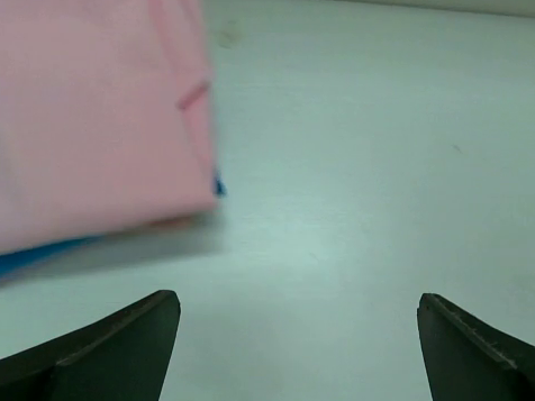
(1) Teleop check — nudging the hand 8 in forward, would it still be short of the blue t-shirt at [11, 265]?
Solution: no
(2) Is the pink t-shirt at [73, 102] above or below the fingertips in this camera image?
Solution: above
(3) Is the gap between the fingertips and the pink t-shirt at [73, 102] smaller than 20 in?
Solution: yes
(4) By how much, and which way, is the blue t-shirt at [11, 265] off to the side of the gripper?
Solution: left by 0.236 m
